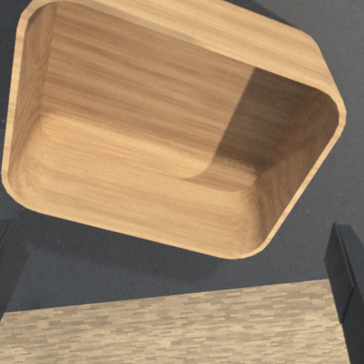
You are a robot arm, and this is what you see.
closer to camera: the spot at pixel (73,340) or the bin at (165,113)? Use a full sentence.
The nearer to the camera, of the spot at pixel (73,340) and the bin at (165,113), is the bin at (165,113).
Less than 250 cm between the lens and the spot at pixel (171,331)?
Yes
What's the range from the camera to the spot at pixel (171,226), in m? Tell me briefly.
The depth of the spot at pixel (171,226) is 0.238 m.
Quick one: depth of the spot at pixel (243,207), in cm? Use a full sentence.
From the viewpoint of this photo, the spot at pixel (243,207) is 26.0 cm away.
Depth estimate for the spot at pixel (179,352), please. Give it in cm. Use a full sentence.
Relative to the camera, the spot at pixel (179,352) sits at a depth of 194.9 cm.
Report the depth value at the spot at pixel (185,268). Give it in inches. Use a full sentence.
The spot at pixel (185,268) has a depth from the camera of 12.8 in.
